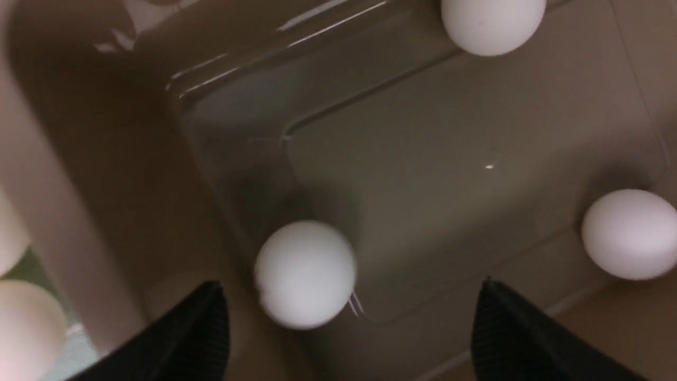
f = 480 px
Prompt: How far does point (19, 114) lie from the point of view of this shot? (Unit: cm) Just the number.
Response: 10.4

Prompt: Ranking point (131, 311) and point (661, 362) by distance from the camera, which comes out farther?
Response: point (661, 362)

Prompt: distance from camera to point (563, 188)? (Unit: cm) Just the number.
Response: 22.8

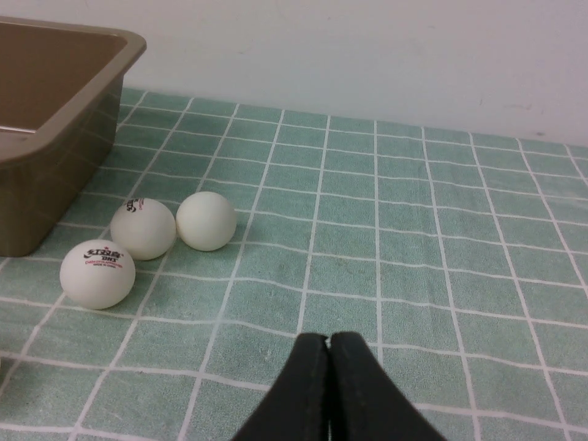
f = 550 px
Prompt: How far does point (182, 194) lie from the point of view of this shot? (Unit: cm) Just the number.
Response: 44.6

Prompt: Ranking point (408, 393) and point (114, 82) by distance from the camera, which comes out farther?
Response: point (114, 82)

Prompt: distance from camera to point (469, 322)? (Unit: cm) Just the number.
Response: 35.0

